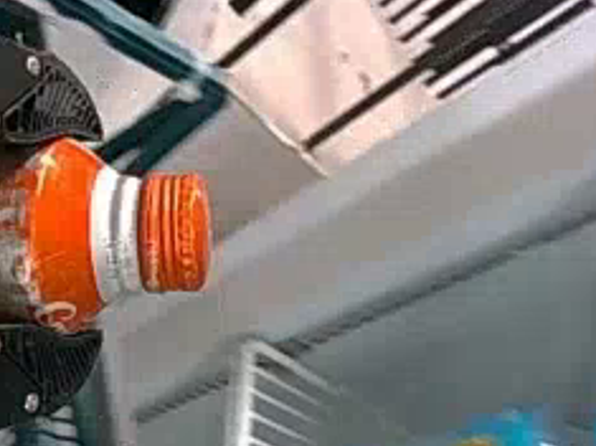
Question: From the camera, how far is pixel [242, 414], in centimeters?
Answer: 36

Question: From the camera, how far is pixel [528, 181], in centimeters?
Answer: 30

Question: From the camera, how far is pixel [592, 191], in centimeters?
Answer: 31

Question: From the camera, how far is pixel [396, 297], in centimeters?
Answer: 38

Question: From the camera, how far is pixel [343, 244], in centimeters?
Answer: 34

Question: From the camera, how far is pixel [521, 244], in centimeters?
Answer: 34

